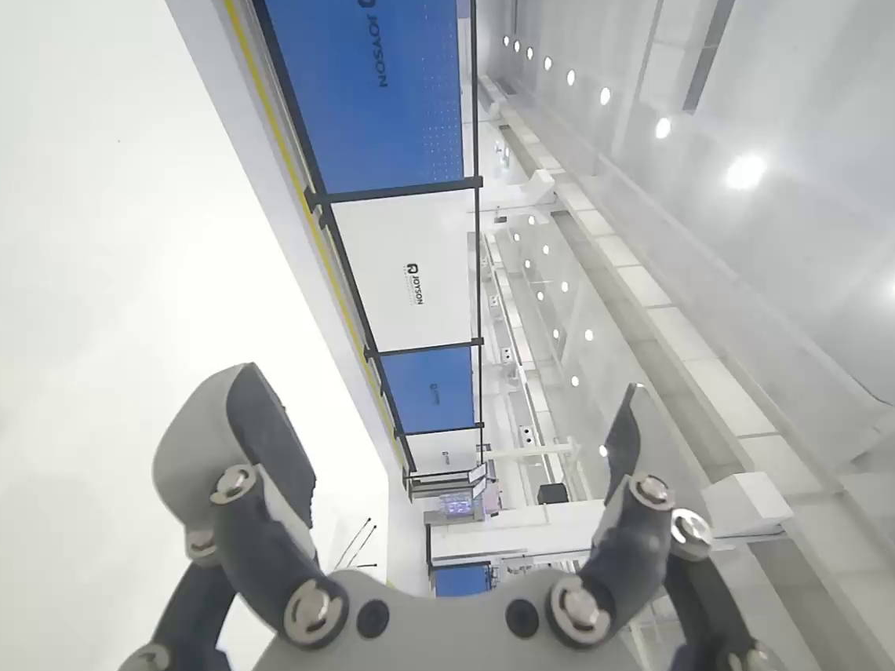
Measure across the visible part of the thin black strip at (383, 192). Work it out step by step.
True span ≈ 102.3 cm
Edge pixels: (314, 200), (483, 181)
Span in pixels = sqrt((483 - 314)^2 + (200 - 181)^2) = 170 px
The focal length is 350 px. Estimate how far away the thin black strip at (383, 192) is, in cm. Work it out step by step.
Depth = focal length * true span / span in pixels = 350 * 102.3 / 170 = 210.6 cm
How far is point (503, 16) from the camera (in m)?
7.083
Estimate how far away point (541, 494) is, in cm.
409.5
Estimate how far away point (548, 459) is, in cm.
550.2
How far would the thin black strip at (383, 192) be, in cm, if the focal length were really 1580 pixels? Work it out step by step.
Depth = focal length * true span / span in pixels = 1580 * 102.3 / 170 = 950.8 cm
